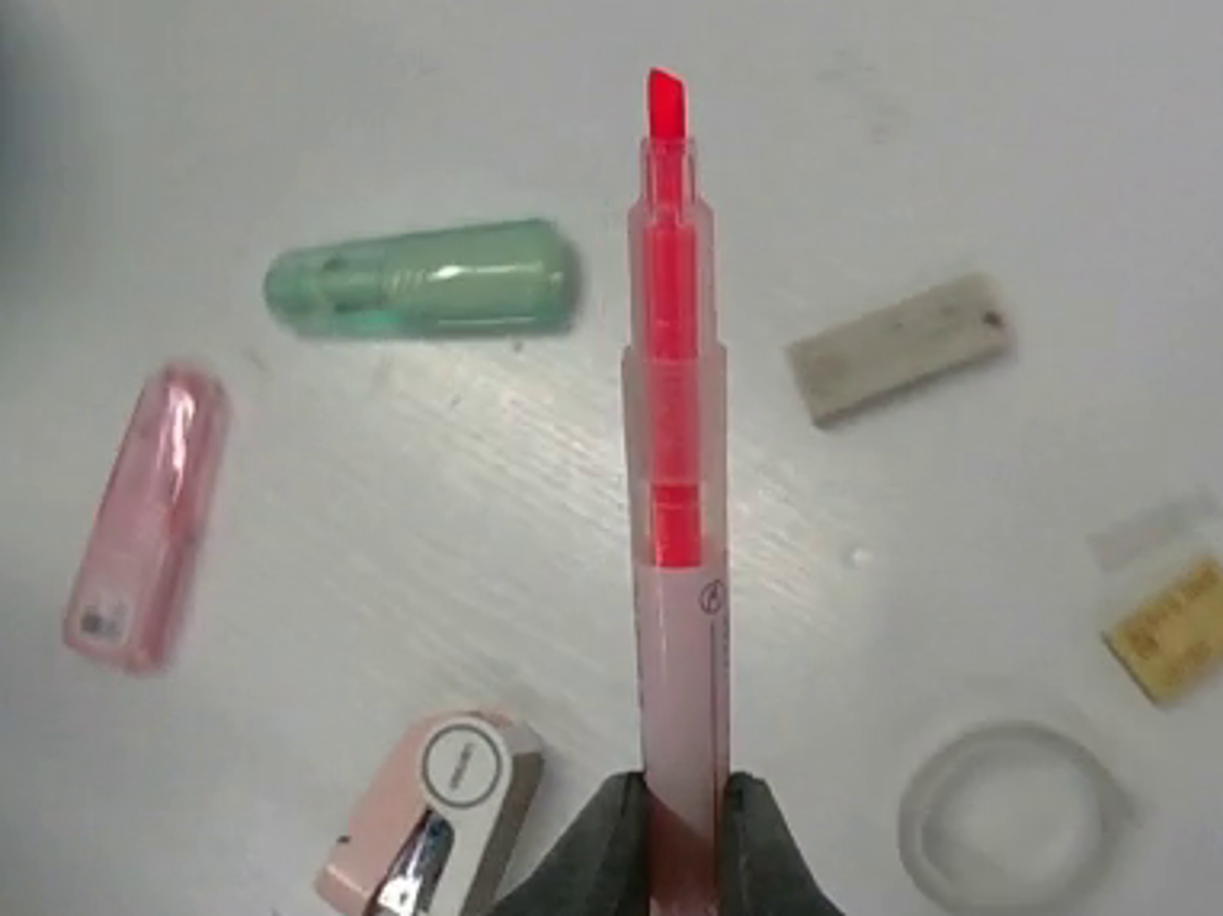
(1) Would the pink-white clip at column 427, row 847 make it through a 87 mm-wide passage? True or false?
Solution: true
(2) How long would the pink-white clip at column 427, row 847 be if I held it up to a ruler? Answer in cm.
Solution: Approximately 6.0 cm.
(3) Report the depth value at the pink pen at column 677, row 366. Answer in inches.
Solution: Roughly 5.0 in.
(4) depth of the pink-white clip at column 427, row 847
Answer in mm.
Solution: I'd say 320 mm.
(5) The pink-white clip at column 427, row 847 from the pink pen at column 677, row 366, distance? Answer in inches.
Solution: Looks like 8.7 in.
